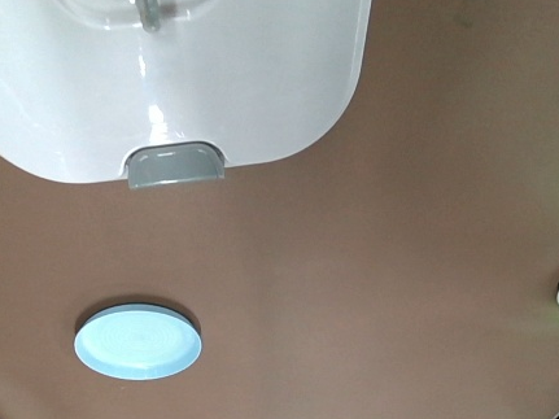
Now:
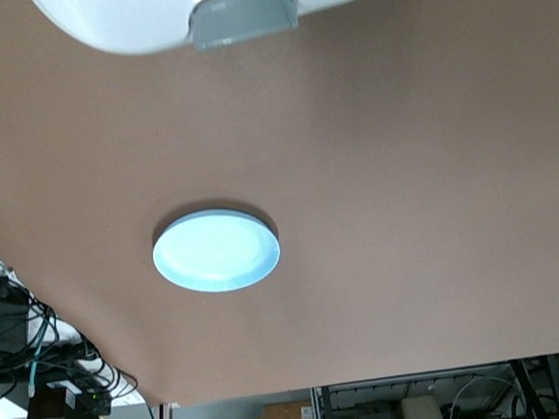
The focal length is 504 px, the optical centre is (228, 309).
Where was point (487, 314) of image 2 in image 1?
[393, 409]
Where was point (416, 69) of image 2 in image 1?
[331, 200]
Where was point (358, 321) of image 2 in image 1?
[275, 411]
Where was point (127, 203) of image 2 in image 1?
[52, 292]
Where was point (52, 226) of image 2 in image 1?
out of view
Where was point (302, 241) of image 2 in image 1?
[224, 337]
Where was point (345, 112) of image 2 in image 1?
[268, 229]
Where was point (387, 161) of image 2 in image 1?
[304, 273]
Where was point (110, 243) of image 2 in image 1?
[31, 328]
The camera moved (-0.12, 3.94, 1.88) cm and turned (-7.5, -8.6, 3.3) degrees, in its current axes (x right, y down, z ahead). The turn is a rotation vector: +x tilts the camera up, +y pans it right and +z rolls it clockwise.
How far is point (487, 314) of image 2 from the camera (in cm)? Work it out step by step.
Match in image 1: (393, 409)
Lens distortion: small
With the camera's turn undone = (393, 409) rotated by (7.5, 8.6, -3.3) degrees = (482, 334)
Parallax in y = 334 - 314 = 20 px
Pixels from centre = 334 - 309 = 25 px
Depth = (focal length * move down - pixels from centre * move ahead) / parallax = (504 * 3.94 - 25 * 1.88) / 20 = (1985.76 - 47) / 20 = 1938.76 / 20 = 96.9 cm
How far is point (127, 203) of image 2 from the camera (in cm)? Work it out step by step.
Match in image 1: (52, 292)
Lens distortion: small
With the camera's turn undone = (52, 292) rotated by (7.5, 8.6, -3.3) degrees = (129, 235)
Parallax in y = 235 - 203 = 32 px
Pixels from centre = 235 - 309 = -74 px
Depth = (focal length * move down - pixels from centre * move ahead) / parallax = (504 * 3.94 - (-74) * 1.88) / 32 = (1985.76 - (-139.12)) / 32 = 2124.88 / 32 = 66.4 cm
